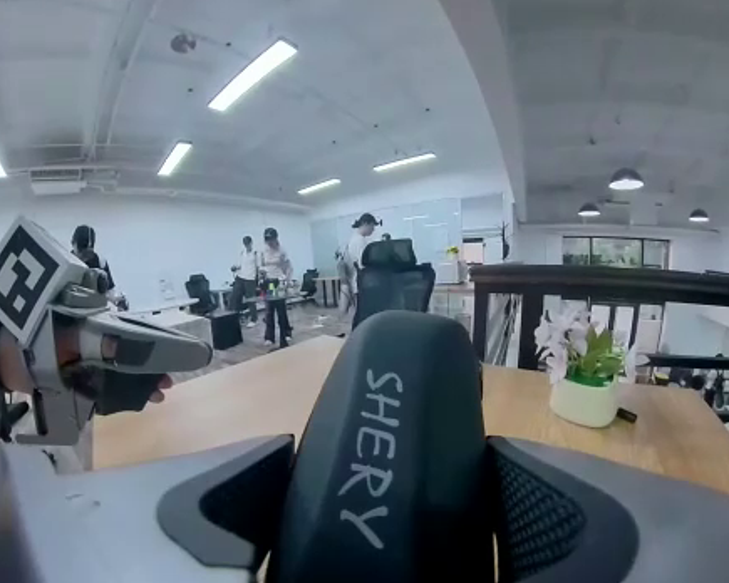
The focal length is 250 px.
[INFO] sensor-to-case seen at (384, 478) distance: 0.06 metres.
[INFO] 3D distance between the surface at (275, 220) and the case seen at (384, 478): 6.84 metres.
[INFO] camera depth of the surface at (275, 220): 6.24 metres.
[INFO] depth at the surface at (181, 268): 4.74 metres.
[INFO] deeper of the surface at (508, 486) and the surface at (535, 180): The surface at (535, 180).
[INFO] front-most of the surface at (196, 245), the surface at (398, 402): The surface at (398, 402).
[INFO] camera depth of the surface at (594, 220): 4.78 metres.
[INFO] true distance the surface at (594, 220) to the surface at (398, 402): 7.59 metres.
